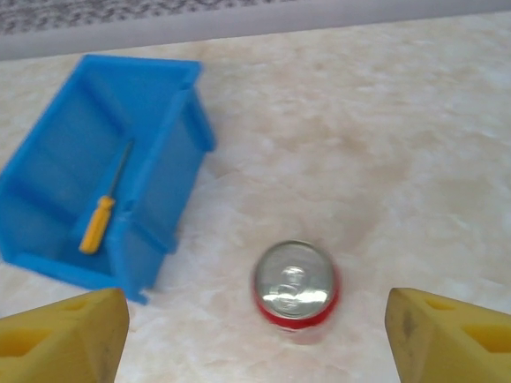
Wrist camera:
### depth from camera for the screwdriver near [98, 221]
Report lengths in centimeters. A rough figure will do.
~39 centimeters

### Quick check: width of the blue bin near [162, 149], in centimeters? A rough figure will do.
~18 centimeters

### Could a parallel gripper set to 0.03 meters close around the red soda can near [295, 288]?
No

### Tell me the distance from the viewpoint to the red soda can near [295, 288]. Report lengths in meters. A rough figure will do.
~0.23 meters

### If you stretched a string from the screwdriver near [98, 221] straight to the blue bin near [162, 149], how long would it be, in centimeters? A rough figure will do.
~14 centimeters

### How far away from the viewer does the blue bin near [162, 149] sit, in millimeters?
~320 millimeters

